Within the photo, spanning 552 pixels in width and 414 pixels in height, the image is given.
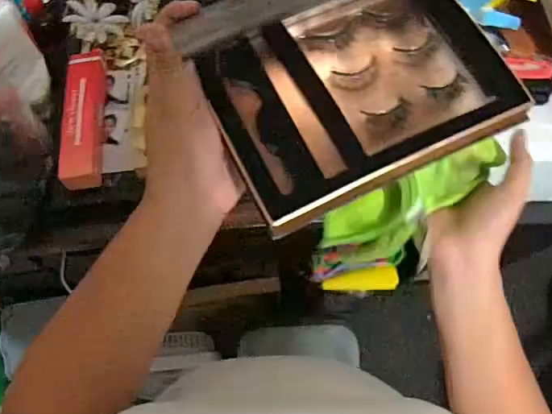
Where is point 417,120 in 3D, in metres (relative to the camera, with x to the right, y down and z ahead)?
(0.078, -0.050, 0.269)

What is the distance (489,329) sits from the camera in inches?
12.65

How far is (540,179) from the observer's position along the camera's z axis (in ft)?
2.010

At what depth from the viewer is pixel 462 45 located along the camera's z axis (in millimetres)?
275

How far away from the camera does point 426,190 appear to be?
0.315m

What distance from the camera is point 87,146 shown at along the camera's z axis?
1.665ft

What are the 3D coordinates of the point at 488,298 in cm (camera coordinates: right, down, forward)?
(15.1, 6.2, 32.5)

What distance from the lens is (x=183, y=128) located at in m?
0.266

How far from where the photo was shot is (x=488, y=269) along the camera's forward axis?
0.327 meters

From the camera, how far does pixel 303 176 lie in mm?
255

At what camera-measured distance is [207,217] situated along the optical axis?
0.296 metres
